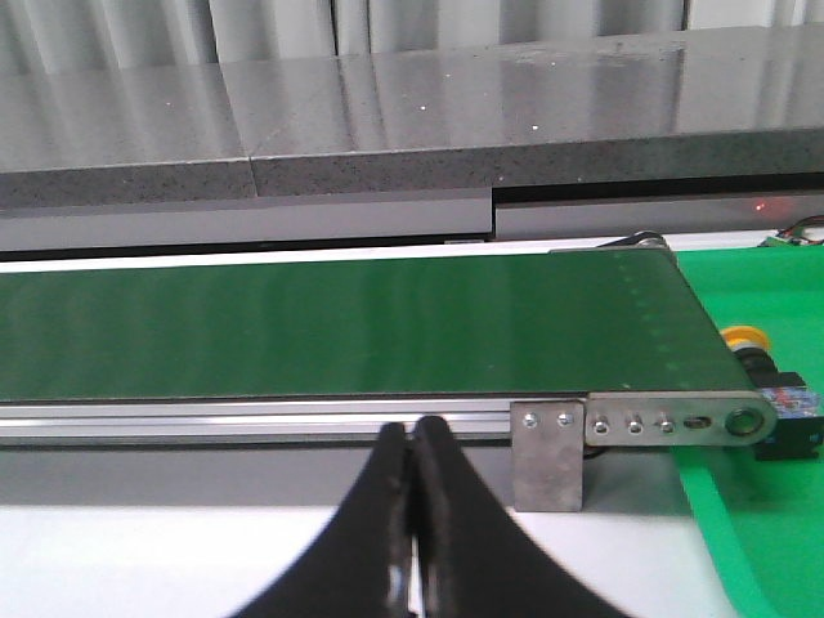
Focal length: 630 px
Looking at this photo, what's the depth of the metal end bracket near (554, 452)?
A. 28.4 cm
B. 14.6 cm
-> A
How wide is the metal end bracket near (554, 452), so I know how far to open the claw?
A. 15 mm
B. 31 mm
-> B
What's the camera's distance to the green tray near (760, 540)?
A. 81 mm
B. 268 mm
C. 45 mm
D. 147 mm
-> B
